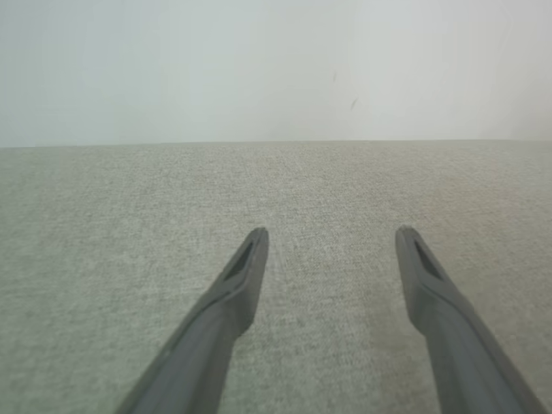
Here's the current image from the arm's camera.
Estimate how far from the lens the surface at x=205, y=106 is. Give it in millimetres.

437 millimetres

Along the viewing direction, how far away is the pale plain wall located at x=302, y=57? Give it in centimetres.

42.6 centimetres

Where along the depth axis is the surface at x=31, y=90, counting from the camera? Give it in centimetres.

39.7 centimetres

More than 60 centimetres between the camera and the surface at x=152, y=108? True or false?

false

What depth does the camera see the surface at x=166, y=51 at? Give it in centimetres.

40.1 centimetres

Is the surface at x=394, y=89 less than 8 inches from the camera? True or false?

false

